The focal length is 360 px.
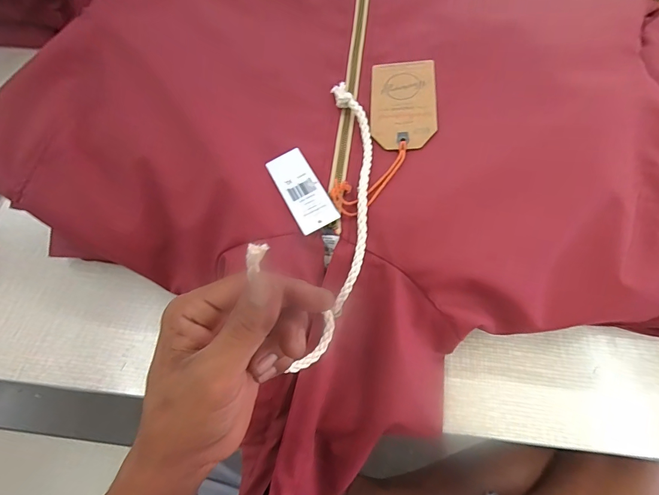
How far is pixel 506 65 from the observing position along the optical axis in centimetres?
32.6

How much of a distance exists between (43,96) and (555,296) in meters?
0.46

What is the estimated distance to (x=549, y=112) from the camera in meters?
0.30

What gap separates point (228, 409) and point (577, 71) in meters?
0.38

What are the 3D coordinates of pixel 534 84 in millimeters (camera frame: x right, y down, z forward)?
(179, -143, 313)

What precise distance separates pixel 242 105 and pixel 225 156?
0.183 feet

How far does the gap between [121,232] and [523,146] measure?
1.106 feet

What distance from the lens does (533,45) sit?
0.33 m

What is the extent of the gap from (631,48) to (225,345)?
0.42 metres

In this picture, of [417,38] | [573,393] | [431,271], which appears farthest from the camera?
[417,38]

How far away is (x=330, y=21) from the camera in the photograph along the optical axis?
0.37 m

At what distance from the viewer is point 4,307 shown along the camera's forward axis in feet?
1.18

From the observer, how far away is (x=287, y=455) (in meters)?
0.29

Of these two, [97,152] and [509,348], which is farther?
[509,348]

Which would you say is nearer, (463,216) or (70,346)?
(463,216)

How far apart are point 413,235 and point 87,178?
265 mm

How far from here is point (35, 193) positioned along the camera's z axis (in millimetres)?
289

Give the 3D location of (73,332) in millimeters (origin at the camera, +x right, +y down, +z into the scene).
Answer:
(-248, 82, 346)

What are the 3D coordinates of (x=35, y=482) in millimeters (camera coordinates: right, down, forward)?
(-457, 366, 557)

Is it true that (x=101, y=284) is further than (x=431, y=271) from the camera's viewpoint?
Yes

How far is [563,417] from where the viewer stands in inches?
11.94

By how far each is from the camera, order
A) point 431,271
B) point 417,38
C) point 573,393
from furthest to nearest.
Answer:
point 417,38 > point 573,393 > point 431,271

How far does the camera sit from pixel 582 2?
0.35m
